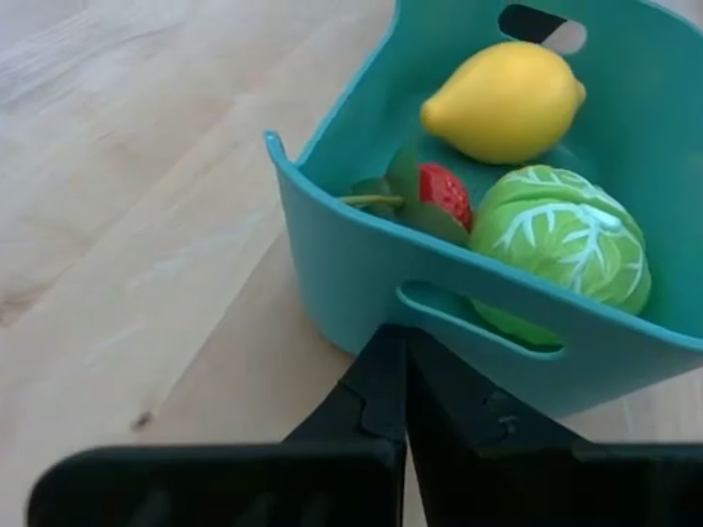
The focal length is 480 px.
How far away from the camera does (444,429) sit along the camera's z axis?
7.1cm

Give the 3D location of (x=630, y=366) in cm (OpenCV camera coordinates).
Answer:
(5.3, 2.0, 8.8)

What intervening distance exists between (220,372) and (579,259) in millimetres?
96

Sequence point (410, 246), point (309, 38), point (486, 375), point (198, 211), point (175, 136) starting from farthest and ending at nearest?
point (309, 38)
point (175, 136)
point (198, 211)
point (486, 375)
point (410, 246)

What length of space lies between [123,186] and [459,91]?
0.119 m

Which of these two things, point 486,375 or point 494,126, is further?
point 494,126

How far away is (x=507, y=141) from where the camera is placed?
0.167 metres

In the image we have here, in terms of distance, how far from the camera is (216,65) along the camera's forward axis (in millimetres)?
218

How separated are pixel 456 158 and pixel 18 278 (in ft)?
0.483

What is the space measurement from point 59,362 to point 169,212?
5.7cm

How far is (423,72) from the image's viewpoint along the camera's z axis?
0.608ft

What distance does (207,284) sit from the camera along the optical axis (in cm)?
14.1

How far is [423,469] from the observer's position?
3.35 inches

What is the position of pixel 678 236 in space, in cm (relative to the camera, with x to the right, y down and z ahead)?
(9.1, -0.8, 12.8)

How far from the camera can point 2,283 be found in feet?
0.432

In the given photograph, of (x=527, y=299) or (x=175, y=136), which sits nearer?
(x=527, y=299)

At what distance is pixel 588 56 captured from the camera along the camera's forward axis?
17.4cm
